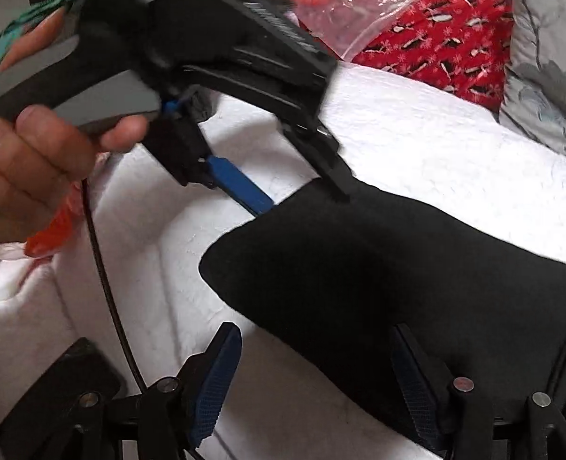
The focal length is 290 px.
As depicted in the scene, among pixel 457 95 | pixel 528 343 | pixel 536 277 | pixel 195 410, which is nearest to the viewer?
pixel 195 410

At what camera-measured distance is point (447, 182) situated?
222 millimetres

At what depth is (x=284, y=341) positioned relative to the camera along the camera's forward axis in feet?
0.496

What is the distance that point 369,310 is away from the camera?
0.142 meters

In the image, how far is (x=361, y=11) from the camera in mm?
437

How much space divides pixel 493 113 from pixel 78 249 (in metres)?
0.604

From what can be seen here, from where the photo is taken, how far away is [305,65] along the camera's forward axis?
10.0 cm

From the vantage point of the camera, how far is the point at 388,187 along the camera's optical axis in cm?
22.2

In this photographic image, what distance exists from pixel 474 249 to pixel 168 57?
19.6 centimetres

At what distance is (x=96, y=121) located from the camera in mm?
94

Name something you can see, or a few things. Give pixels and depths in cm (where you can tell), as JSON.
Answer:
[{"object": "black pants", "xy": [437, 286], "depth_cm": 14.1}, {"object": "white quilted bed", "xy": [469, 155], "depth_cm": 24.9}, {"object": "black cable", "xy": [113, 305]}]

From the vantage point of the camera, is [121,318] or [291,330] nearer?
[291,330]

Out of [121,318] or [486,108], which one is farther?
[486,108]

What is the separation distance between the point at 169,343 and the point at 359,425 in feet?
0.407

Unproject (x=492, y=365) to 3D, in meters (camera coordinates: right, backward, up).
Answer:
(0.109, -0.109, -0.070)

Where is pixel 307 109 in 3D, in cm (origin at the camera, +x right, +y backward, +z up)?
(1.0, -12.0, 5.4)

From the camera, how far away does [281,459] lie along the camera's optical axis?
11.1cm

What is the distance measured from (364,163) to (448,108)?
0.219m
